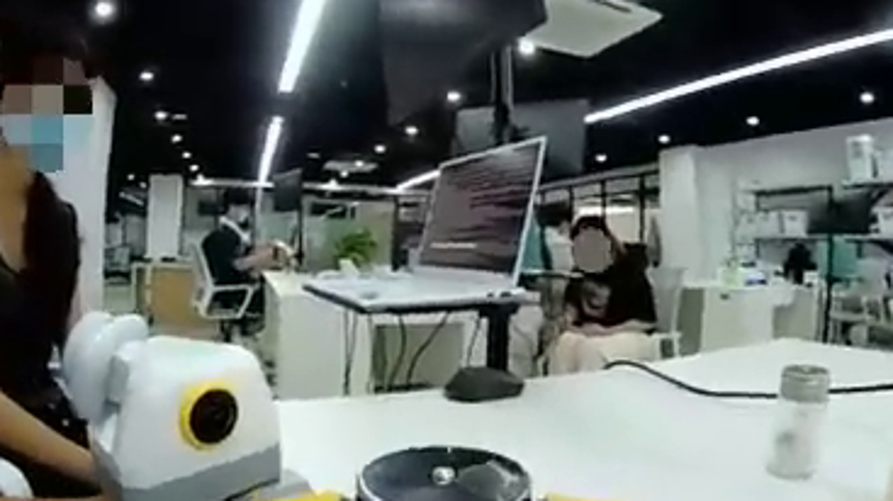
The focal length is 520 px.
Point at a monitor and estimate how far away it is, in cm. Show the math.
Pixel: (482, 198)
Opposite edges: (469, 269), (491, 152)
Size in the image = √((491 - 469)² + (269 - 152)²) = 119 px
Physical size ≈ 21.4 cm
Depth = focal length × physical size / size in the image = 520 × 21.4 / 119 = 93.5 cm
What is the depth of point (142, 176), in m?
5.651
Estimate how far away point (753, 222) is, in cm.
484.8
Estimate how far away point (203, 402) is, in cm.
16.3
